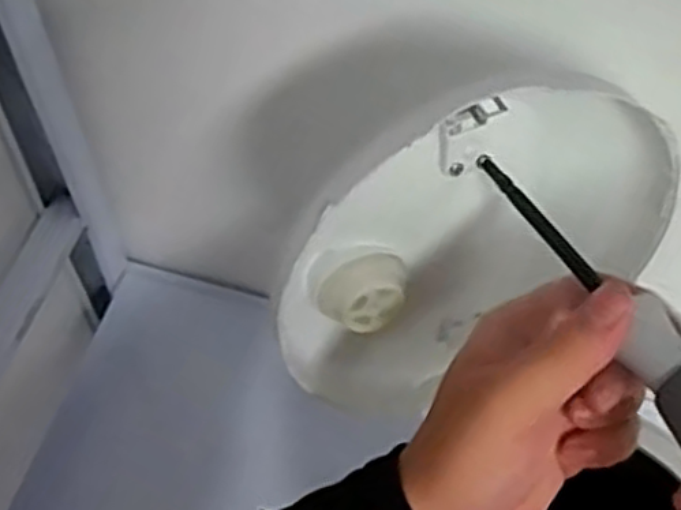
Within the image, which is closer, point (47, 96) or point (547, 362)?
point (547, 362)

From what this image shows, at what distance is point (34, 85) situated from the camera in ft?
1.91

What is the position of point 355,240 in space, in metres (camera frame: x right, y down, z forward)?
(0.007, -0.007, 0.428)

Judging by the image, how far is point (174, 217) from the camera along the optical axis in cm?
71.8

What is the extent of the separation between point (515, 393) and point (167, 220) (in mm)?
450

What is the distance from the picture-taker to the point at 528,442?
32.8 centimetres

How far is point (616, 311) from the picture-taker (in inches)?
12.32

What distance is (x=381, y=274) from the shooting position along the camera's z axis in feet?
1.37

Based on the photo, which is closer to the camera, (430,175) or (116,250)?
(430,175)

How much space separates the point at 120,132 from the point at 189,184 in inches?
2.88

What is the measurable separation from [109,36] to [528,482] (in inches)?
15.30

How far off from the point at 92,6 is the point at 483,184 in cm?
28.3

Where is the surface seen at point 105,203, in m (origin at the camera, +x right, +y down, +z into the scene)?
(-0.184, -0.040, 0.700)

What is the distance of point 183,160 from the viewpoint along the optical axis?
667mm

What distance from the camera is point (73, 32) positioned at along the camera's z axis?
55.6 centimetres

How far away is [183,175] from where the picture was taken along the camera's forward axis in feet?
2.23

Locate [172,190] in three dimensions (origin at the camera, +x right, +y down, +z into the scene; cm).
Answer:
(-13.0, -5.0, 69.2)

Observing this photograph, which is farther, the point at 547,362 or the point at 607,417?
the point at 607,417

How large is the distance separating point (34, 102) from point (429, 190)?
31.3 centimetres

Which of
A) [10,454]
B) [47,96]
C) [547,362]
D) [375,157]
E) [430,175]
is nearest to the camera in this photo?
[547,362]

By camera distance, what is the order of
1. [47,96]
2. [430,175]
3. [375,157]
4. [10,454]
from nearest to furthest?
[375,157] → [430,175] → [47,96] → [10,454]

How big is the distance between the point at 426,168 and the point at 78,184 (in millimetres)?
350

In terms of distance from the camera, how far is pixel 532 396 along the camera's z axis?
0.33 m
